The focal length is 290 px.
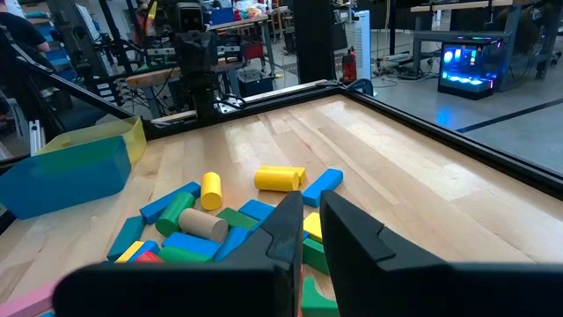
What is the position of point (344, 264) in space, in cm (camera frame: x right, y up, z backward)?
(1.7, -2.9, -7.8)

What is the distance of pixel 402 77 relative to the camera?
3.942 meters

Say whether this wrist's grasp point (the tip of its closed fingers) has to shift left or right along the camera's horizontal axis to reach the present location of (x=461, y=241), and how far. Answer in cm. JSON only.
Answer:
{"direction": "right", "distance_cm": 17.3}

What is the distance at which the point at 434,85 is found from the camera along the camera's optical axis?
139.65 inches

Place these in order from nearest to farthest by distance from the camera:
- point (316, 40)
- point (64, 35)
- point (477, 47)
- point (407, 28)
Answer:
point (316, 40) → point (64, 35) → point (477, 47) → point (407, 28)

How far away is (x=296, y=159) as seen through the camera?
1.645 ft

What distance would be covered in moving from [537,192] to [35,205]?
71.2 cm

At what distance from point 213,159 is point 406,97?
10.729 ft

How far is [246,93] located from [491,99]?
8.145ft

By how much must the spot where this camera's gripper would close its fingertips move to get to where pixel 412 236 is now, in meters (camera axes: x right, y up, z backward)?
(0.130, -0.064, -0.195)

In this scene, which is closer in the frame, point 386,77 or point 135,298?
point 135,298

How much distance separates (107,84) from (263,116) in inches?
76.01

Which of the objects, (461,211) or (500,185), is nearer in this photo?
(461,211)

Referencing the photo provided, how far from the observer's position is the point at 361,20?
3077 mm

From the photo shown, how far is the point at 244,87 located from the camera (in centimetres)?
248.3

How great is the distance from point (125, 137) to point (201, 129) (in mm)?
190

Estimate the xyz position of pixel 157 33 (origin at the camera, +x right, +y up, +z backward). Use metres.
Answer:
(-0.230, 0.233, -0.530)

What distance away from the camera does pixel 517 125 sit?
2.328 metres

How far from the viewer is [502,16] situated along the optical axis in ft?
9.519

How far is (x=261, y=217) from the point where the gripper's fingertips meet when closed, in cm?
25.0

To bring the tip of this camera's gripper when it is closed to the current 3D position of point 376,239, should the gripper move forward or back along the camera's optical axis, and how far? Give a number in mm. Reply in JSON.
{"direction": "back", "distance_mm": 42}

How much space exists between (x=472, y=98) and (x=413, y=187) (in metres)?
3.291

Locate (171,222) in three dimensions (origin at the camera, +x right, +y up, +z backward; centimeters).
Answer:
(-13.7, -7.9, -35.8)

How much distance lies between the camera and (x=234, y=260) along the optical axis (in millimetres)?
59

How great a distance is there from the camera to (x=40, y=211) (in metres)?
0.466

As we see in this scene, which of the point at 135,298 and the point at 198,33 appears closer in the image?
the point at 135,298

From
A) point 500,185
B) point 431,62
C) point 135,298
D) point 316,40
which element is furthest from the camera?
point 431,62
